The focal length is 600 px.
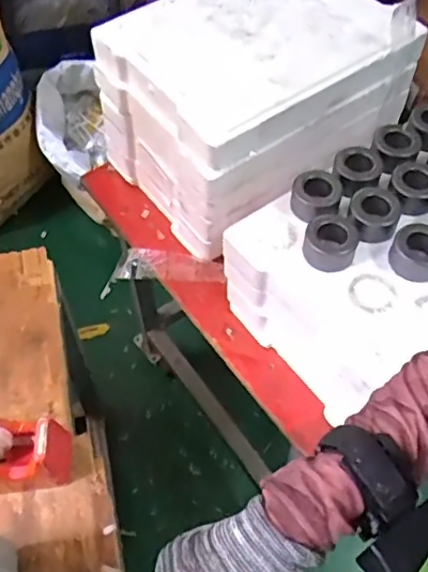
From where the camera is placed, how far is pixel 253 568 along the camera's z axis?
350 millimetres

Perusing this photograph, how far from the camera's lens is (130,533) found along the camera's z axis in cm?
134.0

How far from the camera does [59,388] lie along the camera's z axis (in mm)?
816

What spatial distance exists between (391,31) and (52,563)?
0.791 m

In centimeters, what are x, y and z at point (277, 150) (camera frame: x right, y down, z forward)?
(8.5, -18.1, 79.7)

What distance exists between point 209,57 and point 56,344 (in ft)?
1.462

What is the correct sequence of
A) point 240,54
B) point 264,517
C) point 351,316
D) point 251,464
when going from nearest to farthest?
1. point 264,517
2. point 351,316
3. point 240,54
4. point 251,464

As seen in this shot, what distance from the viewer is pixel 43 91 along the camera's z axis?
1489 millimetres

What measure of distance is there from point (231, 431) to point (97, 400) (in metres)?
0.347

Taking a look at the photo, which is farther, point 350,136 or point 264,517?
point 350,136

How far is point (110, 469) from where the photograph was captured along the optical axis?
1378mm

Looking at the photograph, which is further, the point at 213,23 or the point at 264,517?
the point at 213,23

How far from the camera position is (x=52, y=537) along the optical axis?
2.408 feet

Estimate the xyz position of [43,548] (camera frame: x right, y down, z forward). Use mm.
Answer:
(-206, 316, 724)

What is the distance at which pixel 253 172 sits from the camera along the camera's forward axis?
791 mm

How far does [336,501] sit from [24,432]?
1.621ft

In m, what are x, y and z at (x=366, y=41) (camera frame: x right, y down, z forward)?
(0.205, -0.328, 0.800)

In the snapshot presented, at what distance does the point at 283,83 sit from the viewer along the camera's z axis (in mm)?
774

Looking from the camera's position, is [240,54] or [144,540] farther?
[144,540]

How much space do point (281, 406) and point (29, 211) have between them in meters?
1.169

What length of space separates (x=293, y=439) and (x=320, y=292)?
0.198 m

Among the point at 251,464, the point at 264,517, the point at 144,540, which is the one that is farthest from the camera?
the point at 144,540

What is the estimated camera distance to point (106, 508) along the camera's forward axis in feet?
2.490
